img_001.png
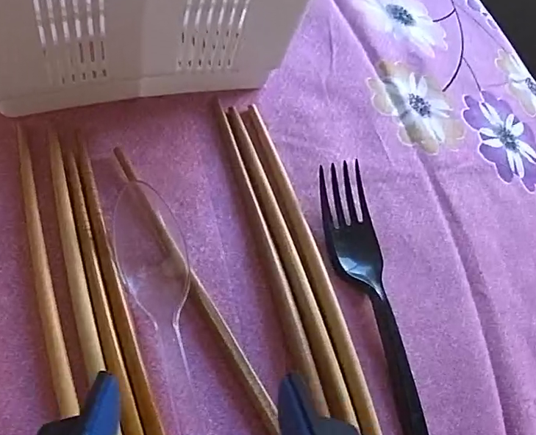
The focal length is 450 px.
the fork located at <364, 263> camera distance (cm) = 19
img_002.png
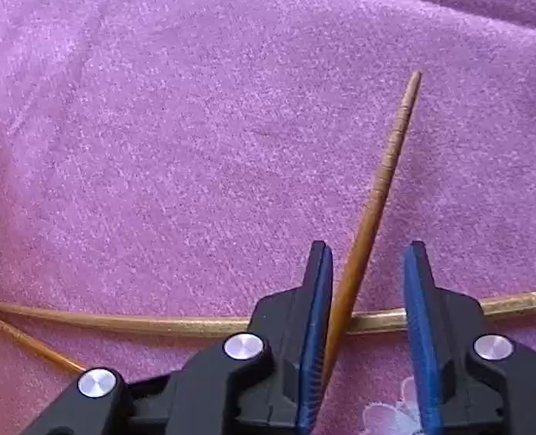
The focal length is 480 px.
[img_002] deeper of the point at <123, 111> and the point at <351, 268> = point at <123, 111>
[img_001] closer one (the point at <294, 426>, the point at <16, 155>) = point at <294, 426>
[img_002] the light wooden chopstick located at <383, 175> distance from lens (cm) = 15
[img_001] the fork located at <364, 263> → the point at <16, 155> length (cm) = 16
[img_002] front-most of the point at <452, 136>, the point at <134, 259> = point at <452, 136>
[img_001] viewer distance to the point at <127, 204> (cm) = 18
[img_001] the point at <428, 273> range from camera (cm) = 20
